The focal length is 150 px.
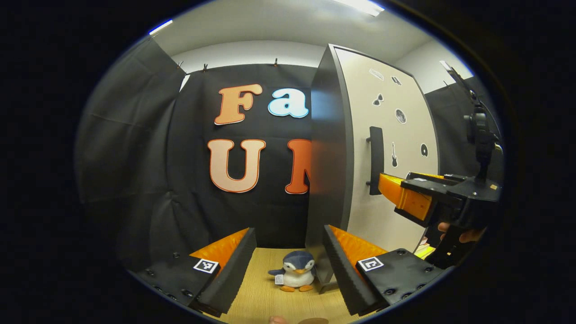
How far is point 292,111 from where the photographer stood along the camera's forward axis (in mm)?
818

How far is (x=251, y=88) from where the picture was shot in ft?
2.623

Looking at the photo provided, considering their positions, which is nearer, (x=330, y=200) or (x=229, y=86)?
(x=330, y=200)

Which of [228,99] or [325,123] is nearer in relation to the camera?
[325,123]

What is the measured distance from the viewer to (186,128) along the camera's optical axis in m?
0.729

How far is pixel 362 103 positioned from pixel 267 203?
27.58 inches

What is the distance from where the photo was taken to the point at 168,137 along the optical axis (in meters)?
0.629

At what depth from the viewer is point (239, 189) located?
0.768 meters

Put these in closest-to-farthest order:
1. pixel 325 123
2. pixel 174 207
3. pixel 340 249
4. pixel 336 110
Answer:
pixel 340 249 → pixel 336 110 → pixel 325 123 → pixel 174 207

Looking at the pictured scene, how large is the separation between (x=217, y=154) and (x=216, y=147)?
1.92 inches

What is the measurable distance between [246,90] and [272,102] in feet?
0.666

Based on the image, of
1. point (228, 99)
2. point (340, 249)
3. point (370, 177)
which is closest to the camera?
point (340, 249)

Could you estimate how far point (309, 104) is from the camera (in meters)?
0.821

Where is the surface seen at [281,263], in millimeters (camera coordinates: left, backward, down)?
(28, -522, 518)

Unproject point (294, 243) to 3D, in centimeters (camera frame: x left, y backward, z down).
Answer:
(-4.6, -77.0, 55.1)

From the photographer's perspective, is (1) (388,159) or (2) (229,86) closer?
(1) (388,159)

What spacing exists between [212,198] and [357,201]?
783 millimetres

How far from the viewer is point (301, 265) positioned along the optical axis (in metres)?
0.335

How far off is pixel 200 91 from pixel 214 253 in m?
1.152

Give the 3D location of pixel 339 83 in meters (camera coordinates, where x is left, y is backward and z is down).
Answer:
(-0.126, -0.275, -0.219)

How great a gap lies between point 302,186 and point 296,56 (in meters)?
1.138

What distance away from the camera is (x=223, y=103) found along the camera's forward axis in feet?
2.592

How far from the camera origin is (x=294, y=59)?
845 millimetres
